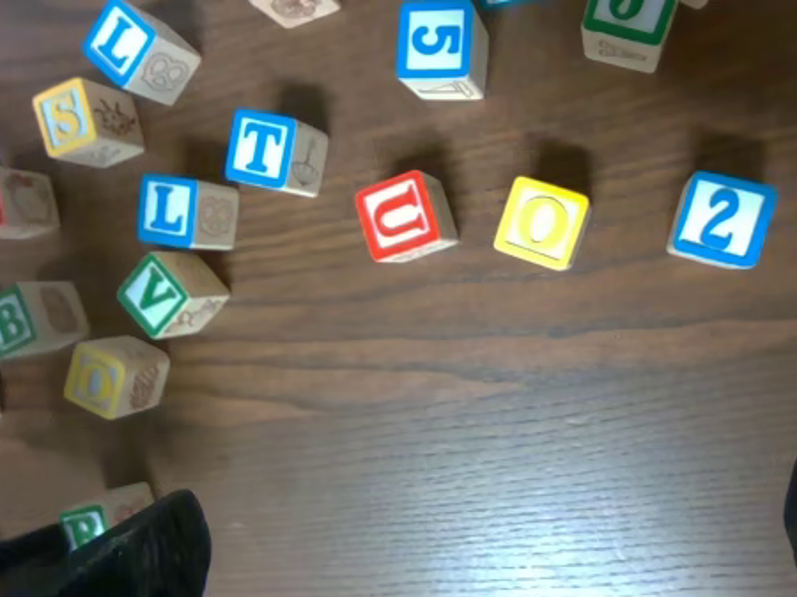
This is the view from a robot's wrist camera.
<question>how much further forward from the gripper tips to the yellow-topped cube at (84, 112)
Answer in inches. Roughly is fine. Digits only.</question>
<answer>8</answer>
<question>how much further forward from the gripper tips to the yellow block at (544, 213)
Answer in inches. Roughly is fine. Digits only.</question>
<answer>6</answer>
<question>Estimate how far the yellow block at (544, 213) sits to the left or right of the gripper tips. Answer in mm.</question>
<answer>right: 25</answer>
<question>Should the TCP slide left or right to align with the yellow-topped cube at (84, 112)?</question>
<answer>left</answer>
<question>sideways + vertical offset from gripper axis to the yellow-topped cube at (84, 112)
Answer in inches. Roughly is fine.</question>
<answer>left: 7 and up: 2</answer>
